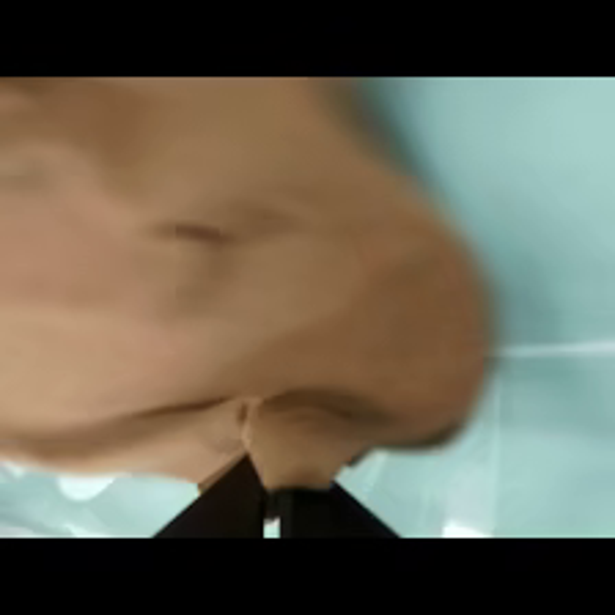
- How far do you reckon the surface at x=613, y=336 is from the surface at x=330, y=490?
- About 7.3 cm.
- Let me check the distance from the surface at x=347, y=514 to the surface at x=372, y=514.
- About 0.6 cm.
- What's the z-distance of the surface at x=210, y=503 from the camera?
- About 14.7 cm.
- How long would a straight line from the surface at x=210, y=503 to the surface at x=234, y=484 be?
- About 1.4 cm.
